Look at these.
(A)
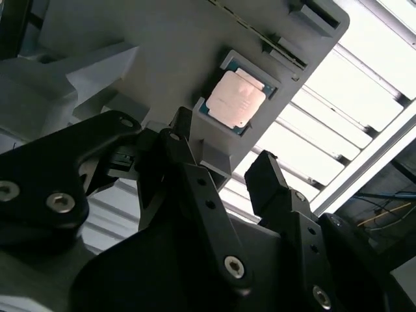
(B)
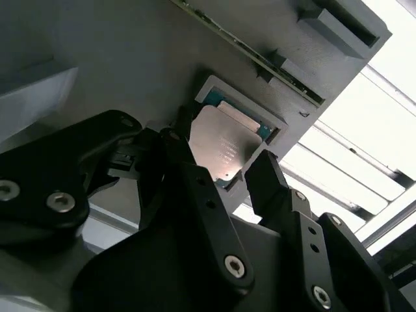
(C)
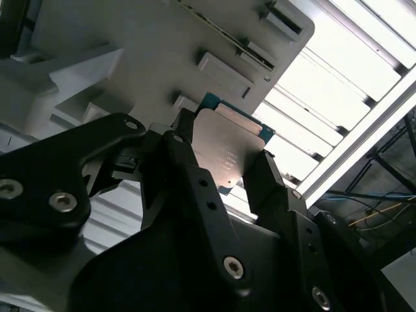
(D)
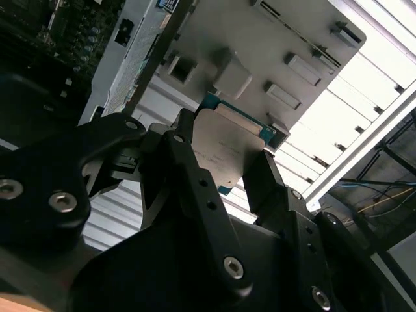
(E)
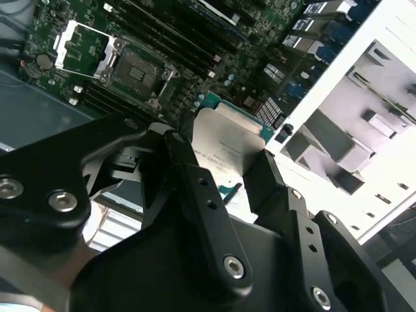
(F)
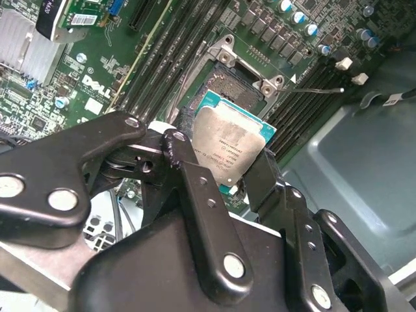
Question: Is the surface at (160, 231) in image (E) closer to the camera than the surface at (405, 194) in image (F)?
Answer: yes

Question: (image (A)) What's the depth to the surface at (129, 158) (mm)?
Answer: approx. 104 mm

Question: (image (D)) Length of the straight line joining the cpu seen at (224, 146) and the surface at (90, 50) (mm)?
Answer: approx. 292 mm

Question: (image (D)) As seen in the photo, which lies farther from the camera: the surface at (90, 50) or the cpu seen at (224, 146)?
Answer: the surface at (90, 50)

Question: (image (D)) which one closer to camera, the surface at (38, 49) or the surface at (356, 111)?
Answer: the surface at (38, 49)

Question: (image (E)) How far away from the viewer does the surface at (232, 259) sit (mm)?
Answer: approx. 63 mm

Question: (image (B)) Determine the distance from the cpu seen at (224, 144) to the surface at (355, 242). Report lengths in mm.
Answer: approx. 85 mm

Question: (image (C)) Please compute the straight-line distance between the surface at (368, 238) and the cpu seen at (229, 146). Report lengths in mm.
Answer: approx. 1687 mm

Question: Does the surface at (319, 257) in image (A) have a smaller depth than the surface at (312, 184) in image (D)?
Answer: yes

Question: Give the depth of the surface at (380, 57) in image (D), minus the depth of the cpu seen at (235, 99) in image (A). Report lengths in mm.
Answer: 141 mm

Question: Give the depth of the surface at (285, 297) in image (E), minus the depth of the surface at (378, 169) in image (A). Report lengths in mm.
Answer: -214 mm

